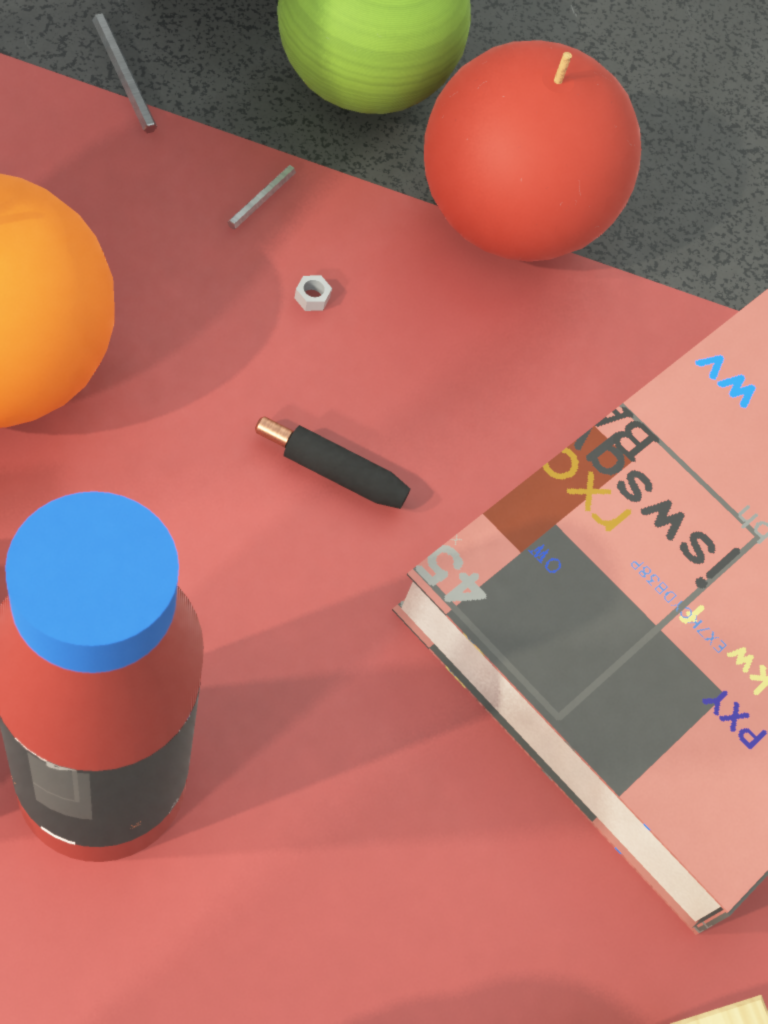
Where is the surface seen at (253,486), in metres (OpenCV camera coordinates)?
(-0.037, -0.007, 0.410)

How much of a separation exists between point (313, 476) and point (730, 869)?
0.157 metres

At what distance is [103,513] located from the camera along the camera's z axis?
258mm

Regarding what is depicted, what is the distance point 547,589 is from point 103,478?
5.03 inches

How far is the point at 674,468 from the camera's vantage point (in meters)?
0.406

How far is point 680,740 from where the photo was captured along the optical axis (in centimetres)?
36.8

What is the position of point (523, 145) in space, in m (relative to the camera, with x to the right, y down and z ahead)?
(0.040, -0.105, 0.412)

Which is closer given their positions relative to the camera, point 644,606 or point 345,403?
point 644,606

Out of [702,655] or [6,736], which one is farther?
[702,655]

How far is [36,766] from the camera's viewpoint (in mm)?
296

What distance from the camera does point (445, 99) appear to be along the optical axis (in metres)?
0.429

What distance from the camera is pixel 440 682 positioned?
0.392m

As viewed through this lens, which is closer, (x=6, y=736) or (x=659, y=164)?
(x=6, y=736)

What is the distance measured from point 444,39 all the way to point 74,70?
0.402 ft

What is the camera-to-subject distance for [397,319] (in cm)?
44.5

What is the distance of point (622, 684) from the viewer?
37.3cm

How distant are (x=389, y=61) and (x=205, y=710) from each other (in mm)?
207
